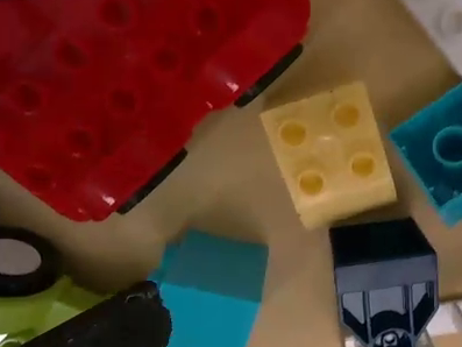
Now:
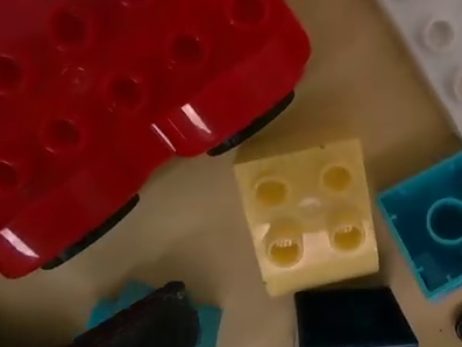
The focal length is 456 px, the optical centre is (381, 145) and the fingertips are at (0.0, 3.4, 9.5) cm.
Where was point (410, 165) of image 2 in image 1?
[415, 104]
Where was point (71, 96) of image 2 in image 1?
[124, 68]
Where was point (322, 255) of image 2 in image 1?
[344, 185]
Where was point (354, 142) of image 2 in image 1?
[358, 84]
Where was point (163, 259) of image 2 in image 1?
[214, 206]
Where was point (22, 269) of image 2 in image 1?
[103, 213]
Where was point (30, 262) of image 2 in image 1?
[108, 207]
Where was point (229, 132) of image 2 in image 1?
[249, 83]
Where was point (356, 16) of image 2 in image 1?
out of view
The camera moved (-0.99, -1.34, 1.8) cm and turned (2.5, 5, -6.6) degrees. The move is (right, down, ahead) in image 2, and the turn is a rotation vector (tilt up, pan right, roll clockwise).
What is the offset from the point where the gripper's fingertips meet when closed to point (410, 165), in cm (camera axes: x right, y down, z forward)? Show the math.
In image 1: (415, 104)
Lens distortion: small
Without the rotation = (415, 104) rotated by (-2.5, -5, 6.6) degrees = (379, 126)
Disparity in y = 126 - 165 = -39 px
Pixels from centre = 126 - 145 = -19 px
Depth = (focal length × move down - pixels from centre × move ahead) / disparity = (456 × (-1.34) - (-19) × 1.8) / (-39) = (-611.04 - (-34.2)) / (-39) = -576.84 / (-39) = 14.8 cm
Right of the camera = (x - centre x) × depth / focal length = (410 - 381) × 14.8 / 456 = 0.9 cm
Down from the camera = (y - centre y) × depth / focal length = (165 - 145) × 14.8 / 456 = 0.6 cm
From the fingertips = (right, down, depth) - fingertips = (0.9, 0.6, 14.8) - (0.0, 3.4, 9.5) = (0.9, -2.8, 5.3) cm
Is that point where the fingertips would close? no
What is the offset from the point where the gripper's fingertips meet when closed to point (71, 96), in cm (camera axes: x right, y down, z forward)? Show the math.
In image 1: (124, 68)
Lens distortion: small
Without the rotation = (124, 68) rotated by (-2.5, -5, 6.6) degrees = (81, 52)
Disparity in y = 52 - 96 = -44 px
Pixels from centre = 52 - 145 = -93 px
Depth = (focal length × move down - pixels from centre × move ahead) / disparity = (456 × (-1.34) - (-93) × 1.8) / (-44) = (-611.04 - (-167.4)) / (-44) = -443.64 / (-44) = 10.1 cm
Right of the camera = (x - centre x) × depth / focal length = (71 - 381) × 10.1 / 456 = -6.9 cm
Down from the camera = (y - centre y) × depth / focal length = (96 - 145) × 10.1 / 456 = -1.1 cm
From the fingertips = (right, down, depth) - fingertips = (-6.9, -1.1, 10.1) - (0.0, 3.4, 9.5) = (-6.9, -4.5, 0.6) cm
Is that point where the fingertips would close? no
